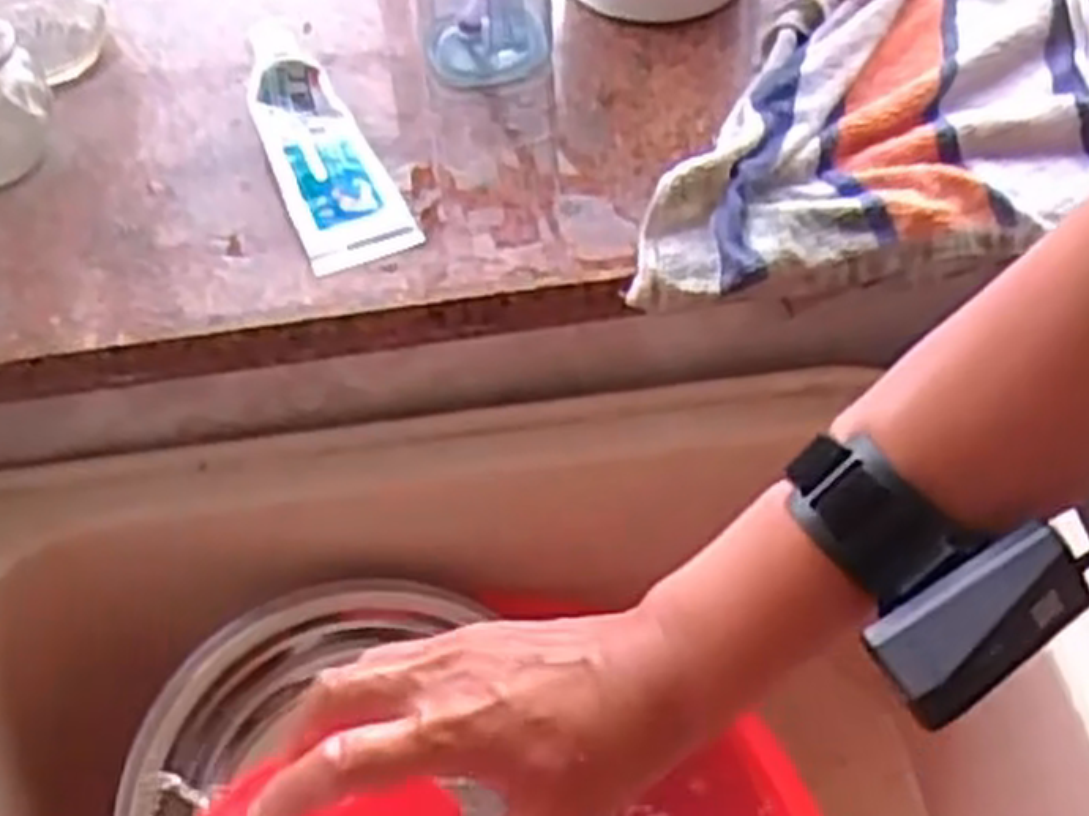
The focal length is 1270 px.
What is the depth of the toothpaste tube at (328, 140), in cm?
65.8
